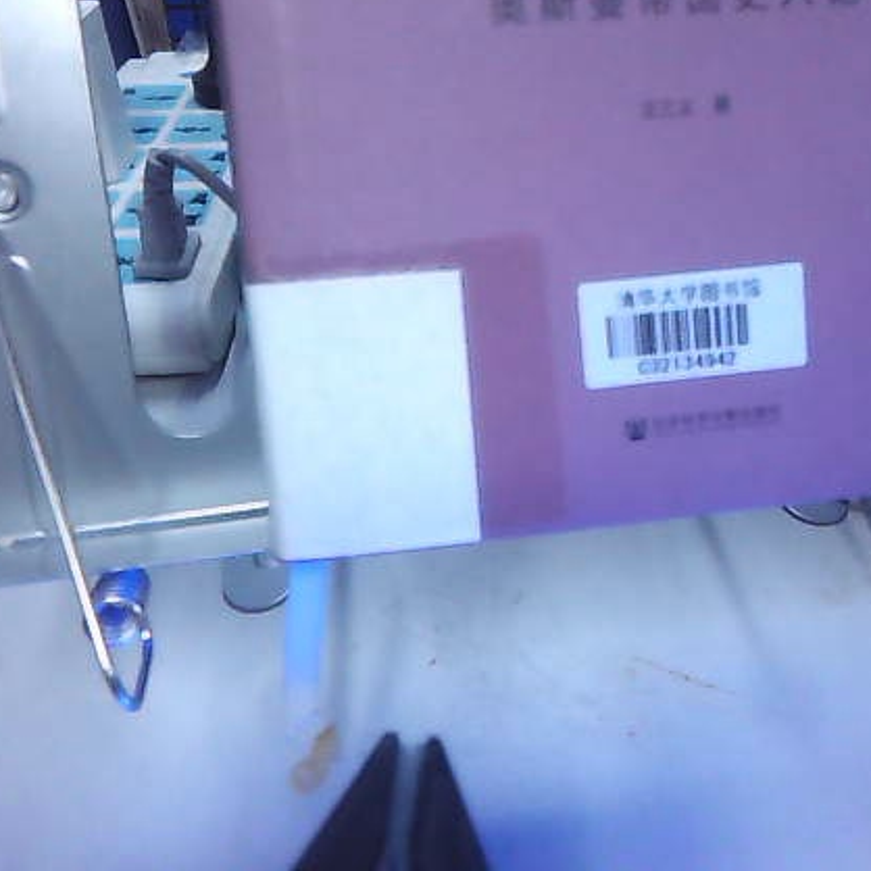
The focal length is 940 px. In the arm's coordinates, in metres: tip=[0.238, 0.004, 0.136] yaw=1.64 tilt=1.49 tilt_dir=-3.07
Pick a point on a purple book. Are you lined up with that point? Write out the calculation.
Purple book: pixel (653, 184)
Going straight down, the gripper lands: below the picture
Offset right in the picture ≈ 0.034 m
Offset up in the picture ≈ 0.089 m
Picture right, in the arm's axes = (cos(yaw), sin(yaw)) = (cos(1.64), sin(1.64)) = (-0.069, 0.998)
Picture up, in the arm's axes = (-sin(yaw), cos(yaw)) = (-0.998, -0.069)
Move = offset right × picture right + offset up × picture up = 0.034 × (-0.069, 0.998) + 0.089 × (-0.998, -0.069) = (-0.091, 0.028) m
Target = tip + move = (0.238, 0.004) + (-0.091, 0.028) = (0.147, 0.032) m
Length of the move = √((-0.091)² + 0.028²) = 0.095 m
Lined up (within 0.02 m)? 0.095 ≥ 0.02, so no
